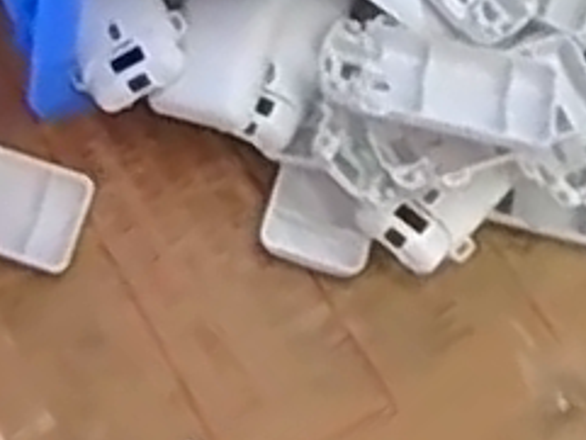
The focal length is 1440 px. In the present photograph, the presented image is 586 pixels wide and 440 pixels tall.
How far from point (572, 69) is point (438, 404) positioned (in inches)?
5.93

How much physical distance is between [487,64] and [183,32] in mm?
127

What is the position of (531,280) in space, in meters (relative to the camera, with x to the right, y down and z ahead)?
(0.100, 0.026, 0.633)

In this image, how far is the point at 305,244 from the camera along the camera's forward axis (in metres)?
0.616

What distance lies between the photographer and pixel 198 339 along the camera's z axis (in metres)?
0.598

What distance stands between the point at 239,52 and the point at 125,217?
86 mm

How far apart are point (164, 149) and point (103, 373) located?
10.4 cm

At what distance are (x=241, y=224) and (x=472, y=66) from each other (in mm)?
116

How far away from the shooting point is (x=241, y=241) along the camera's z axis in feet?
2.029

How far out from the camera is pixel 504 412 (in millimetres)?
610

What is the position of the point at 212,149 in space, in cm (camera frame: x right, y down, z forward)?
(-3.5, -3.1, 62.8)

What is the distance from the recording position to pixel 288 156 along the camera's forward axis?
60.8 cm

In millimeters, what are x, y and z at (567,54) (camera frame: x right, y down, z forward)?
(113, -69, 623)

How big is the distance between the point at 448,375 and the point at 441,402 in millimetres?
12

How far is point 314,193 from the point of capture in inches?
24.36

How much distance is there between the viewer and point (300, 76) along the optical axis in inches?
23.47

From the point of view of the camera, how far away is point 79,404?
0.577 m

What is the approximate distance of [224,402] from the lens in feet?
1.936
